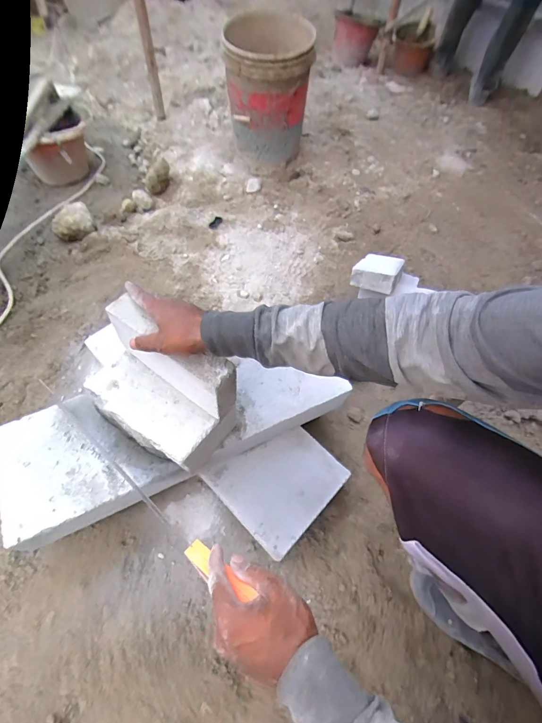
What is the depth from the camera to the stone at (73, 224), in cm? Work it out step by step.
Opposite edges: (54, 234), (90, 212)
Actual size across the line of sight ≈ 14.0 cm
Apparent size = √((90 − 54)² + (234 − 212)²) = 42 px
Focal length ≈ 340 px
Depth = focal length × actual size ÷ apparent size = 340 × 14.0 ÷ 42 = 113.3 cm
